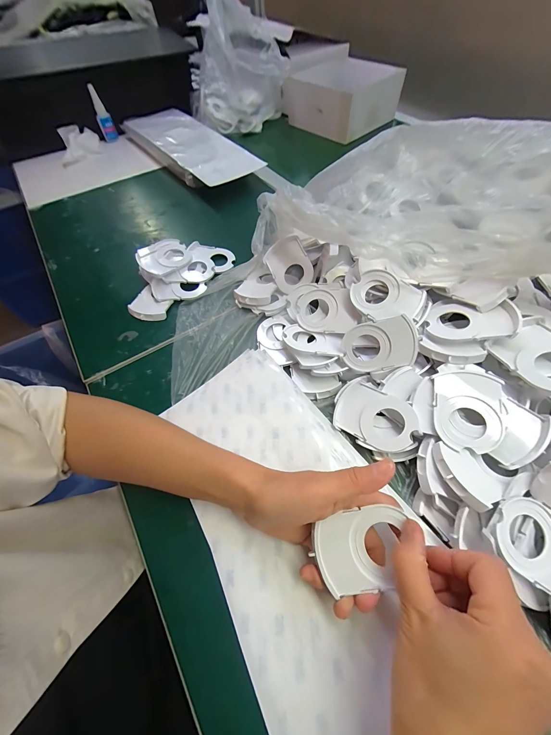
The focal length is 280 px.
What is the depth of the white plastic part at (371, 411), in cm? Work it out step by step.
Opposite edges: (335, 400), (413, 443)
Real span ≈ 9.3 cm
Span in pixels = sqrt((413 - 335)^2 + (443 - 400)^2) = 89 px
Depth = focal length * real span / span in pixels = 280 * 9.3 / 89 = 29.3 cm
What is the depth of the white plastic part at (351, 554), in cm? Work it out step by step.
Opposite edges: (363, 506), (363, 594)
Real span ≈ 6.4 cm
Span in pixels = 594 - 506 = 88 px
Depth = focal length * real span / span in pixels = 280 * 6.4 / 88 = 20.4 cm
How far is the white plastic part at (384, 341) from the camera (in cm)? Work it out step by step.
Opposite edges: (342, 353), (418, 338)
Real span ≈ 8.4 cm
Span in pixels = sqrt((418 - 342)^2 + (353 - 338)^2) = 77 px
Depth = focal length * real span / span in pixels = 280 * 8.4 / 77 = 30.5 cm
